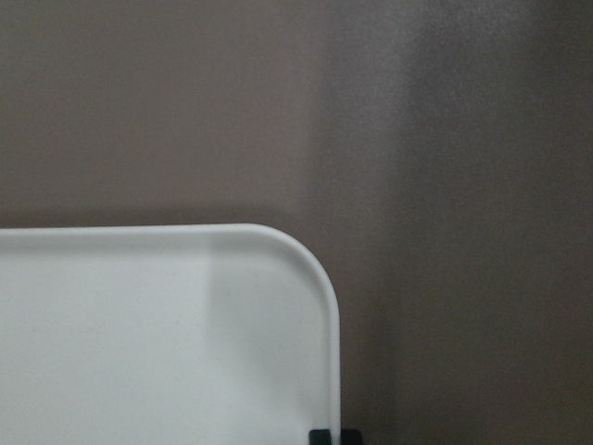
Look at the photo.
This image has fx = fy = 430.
the spot at (90, 17) range from camera (centimeters): 19.4
depth to the spot at (179, 335) (centimeters): 17.3
the spot at (179, 335)–the spot at (541, 370) distance (centimeters): 13.5
the spot at (128, 162) z distance from camera (centimeters): 18.6
distance from the spot at (101, 295) to the spot at (103, 172) (centimeters): 5.3
the spot at (100, 192) depth value (centimeters): 18.8
